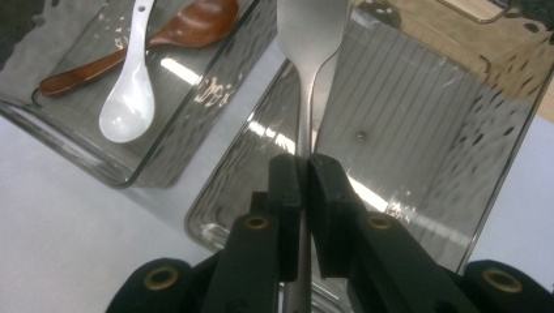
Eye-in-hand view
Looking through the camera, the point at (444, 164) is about 24.2 centimetres away.
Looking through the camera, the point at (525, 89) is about 19.7 centimetres away.
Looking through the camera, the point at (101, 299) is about 22.9 centimetres away.
